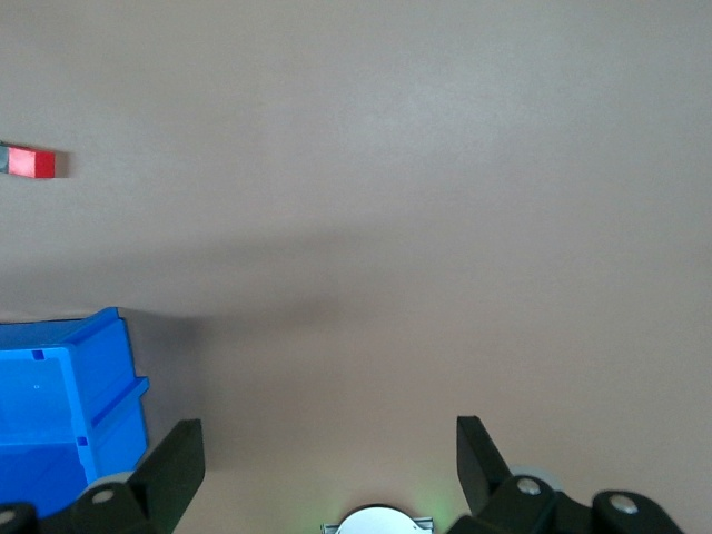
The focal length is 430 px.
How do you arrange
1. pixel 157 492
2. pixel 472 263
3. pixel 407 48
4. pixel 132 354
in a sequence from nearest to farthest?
pixel 157 492, pixel 407 48, pixel 472 263, pixel 132 354

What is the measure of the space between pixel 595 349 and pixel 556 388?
81 millimetres

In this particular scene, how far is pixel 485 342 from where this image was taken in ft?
2.075

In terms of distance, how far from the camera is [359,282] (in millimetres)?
618

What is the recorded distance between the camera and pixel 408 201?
58.8 centimetres

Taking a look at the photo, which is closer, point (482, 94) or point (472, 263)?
point (482, 94)

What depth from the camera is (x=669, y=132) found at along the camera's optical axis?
553 millimetres

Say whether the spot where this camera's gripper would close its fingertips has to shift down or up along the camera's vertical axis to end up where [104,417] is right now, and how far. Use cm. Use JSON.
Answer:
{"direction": "down", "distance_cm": 13.4}

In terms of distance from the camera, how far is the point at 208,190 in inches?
23.41

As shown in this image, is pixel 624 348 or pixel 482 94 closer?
pixel 482 94

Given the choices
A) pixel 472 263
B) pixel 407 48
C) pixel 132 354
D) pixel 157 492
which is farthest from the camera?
pixel 132 354

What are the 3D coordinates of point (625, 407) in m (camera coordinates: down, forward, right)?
(0.212, 0.649, 0.407)

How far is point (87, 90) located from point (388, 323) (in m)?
0.518

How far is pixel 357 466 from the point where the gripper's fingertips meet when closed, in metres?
0.589

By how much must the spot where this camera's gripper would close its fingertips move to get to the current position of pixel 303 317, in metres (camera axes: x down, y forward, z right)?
(0.012, 0.470, -0.071)

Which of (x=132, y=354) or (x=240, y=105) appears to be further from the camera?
(x=132, y=354)

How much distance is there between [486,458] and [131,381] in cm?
66.5

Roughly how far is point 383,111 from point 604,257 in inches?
14.39

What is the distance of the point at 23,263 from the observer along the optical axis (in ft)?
2.068

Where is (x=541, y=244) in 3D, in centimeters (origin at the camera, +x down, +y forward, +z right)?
(-3.4, 59.5, 25.3)

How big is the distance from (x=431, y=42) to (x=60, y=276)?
617 mm

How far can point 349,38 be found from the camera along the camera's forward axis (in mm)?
541

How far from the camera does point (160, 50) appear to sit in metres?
0.552

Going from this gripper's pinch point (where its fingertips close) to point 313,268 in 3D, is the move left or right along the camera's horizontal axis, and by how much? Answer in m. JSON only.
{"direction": "left", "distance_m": 0.054}

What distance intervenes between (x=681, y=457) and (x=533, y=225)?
1.474 feet

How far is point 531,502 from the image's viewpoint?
0.098m

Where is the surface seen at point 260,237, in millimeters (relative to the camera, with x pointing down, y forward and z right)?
(-44, 608, -138)
